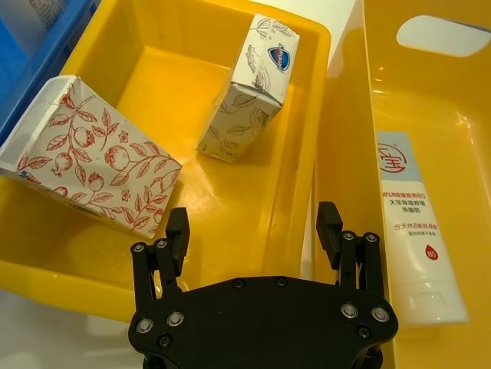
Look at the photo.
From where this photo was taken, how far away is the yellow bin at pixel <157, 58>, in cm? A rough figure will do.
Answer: 30 cm, roughly.
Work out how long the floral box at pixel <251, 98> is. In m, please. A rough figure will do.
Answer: 0.11 m or so.
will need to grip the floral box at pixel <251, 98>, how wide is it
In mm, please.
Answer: Probably around 35 mm.
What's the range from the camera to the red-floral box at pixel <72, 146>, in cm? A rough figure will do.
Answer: Looks like 17 cm.
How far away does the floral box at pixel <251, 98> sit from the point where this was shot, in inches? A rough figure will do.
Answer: It's about 7 in away.
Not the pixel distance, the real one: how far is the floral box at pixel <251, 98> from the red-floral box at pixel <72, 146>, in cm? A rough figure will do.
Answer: They're about 10 cm apart.
